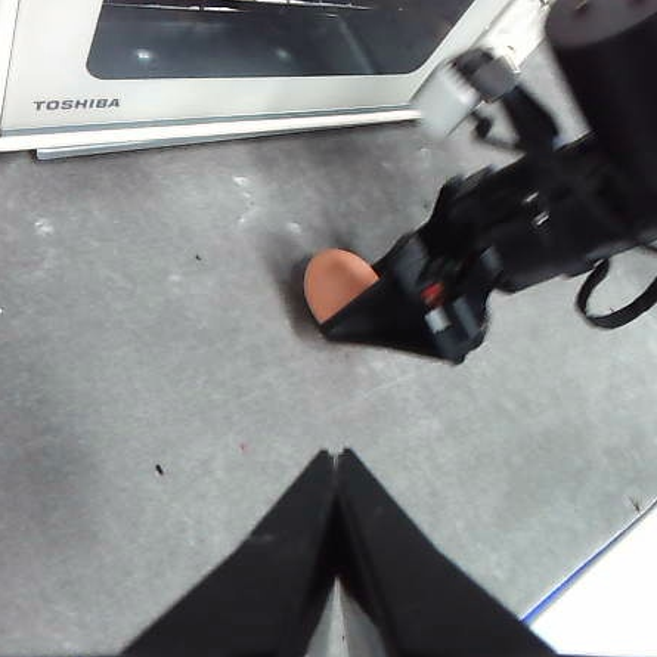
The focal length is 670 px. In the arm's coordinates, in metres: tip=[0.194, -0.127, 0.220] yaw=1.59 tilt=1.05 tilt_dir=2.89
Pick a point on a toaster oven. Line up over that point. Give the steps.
Toaster oven: pixel (76, 50)
Where the gripper would land: (127, 652)
Offset right in the image ≈ -0.079 m
Offset up in the image ≈ 0.208 m
Image right, in the arm's axes = (cos(yaw), sin(yaw)) = (cos(1.59), sin(1.59)) = (-0.019, 1.000)
Image up, in the arm's axes = (-sin(yaw), cos(yaw)) = (-1.000, -0.019)
Move = offset right × image right + offset up × image up = -0.079 × (-0.019, 1.000) + 0.208 × (-1.000, -0.019) = (-0.206, -0.083) m
New position = tip + move = (0.194, -0.127) + (-0.206, -0.083) = (-0.012, -0.210) m
Distance to move = √((-0.206)² + (-0.083)²) = 0.222 m
Lined up already (within 0.02 m)? 0.222 ≥ 0.02, so no
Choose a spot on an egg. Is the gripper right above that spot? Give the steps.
Egg: pixel (337, 276)
Where the gripper would land: (127, 652)
Offset right in the image ≈ 0.074 m
Offset up in the image ≈ 0.188 m
Image right, in the arm's axes = (cos(yaw), sin(yaw)) = (cos(1.59), sin(1.59)) = (-0.019, 1.000)
Image up, in the arm's axes = (-sin(yaw), cos(yaw)) = (-1.000, -0.019)
Move = offset right × image right + offset up × image up = 0.074 × (-0.019, 1.000) + 0.188 × (-1.000, -0.019) = (-0.189, 0.070) m
New position = tip + move = (0.194, -0.127) + (-0.189, 0.070) = (0.005, -0.057) m
Distance to move = √((-0.189)² + 0.070²) = 0.202 m
Lined up (within 0.02 m)? 0.202 ≥ 0.02, so no
